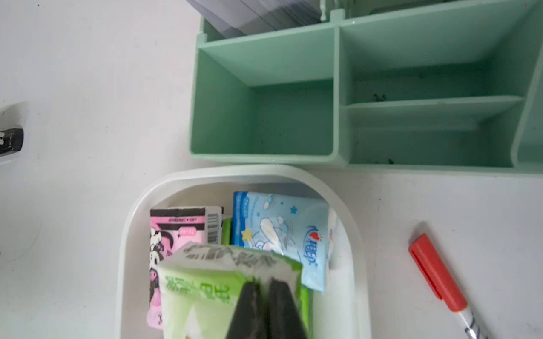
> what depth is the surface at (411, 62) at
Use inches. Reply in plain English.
The surface at (411, 62) is at a depth of 6.7 inches.
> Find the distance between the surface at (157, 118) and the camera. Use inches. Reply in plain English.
Relative to the camera, the surface at (157, 118) sits at a depth of 11.0 inches.
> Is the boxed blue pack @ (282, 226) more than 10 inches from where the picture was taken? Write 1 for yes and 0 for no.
0
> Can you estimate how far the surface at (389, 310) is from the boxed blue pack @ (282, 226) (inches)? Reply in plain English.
The 3D distance between the boxed blue pack @ (282, 226) and the surface at (389, 310) comes to 3.4 inches.
